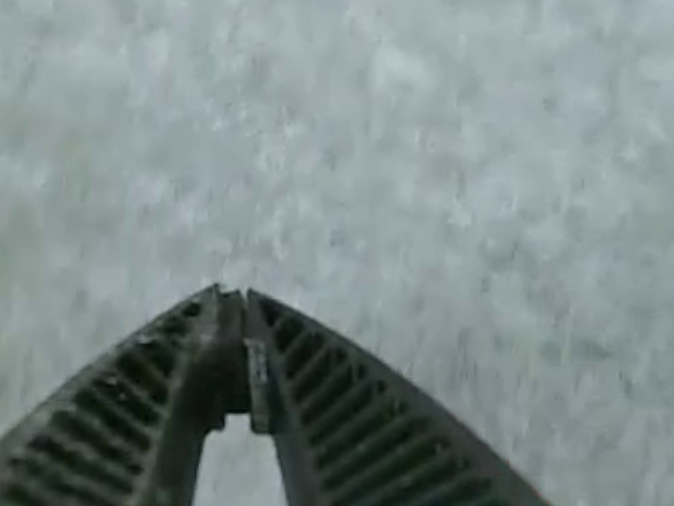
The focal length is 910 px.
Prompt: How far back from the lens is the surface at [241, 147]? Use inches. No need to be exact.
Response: Around 9 inches.

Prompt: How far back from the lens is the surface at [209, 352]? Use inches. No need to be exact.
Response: Around 5 inches.

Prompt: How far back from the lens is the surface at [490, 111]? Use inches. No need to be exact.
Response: Around 10 inches.

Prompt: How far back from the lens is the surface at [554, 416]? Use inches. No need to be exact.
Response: Around 9 inches.

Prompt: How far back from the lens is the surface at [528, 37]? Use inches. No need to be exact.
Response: Around 10 inches.

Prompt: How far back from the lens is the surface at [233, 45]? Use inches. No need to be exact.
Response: Around 9 inches.

